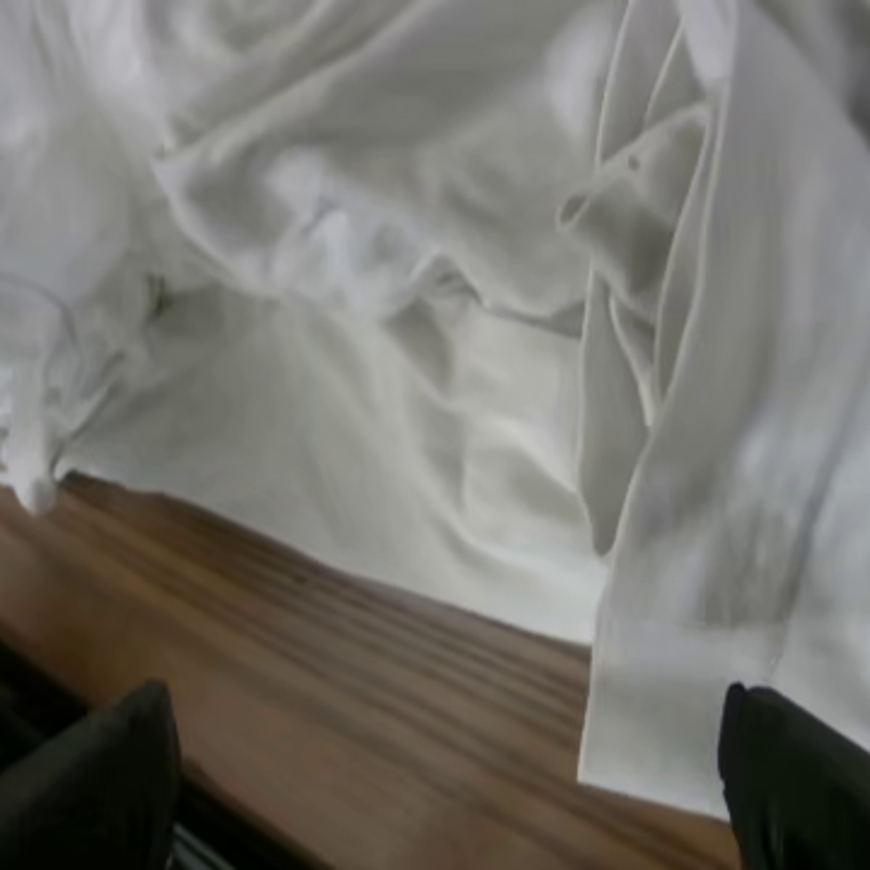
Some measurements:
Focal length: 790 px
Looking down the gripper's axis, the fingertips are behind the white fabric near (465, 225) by 66 mm.
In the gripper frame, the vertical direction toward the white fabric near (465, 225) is up.
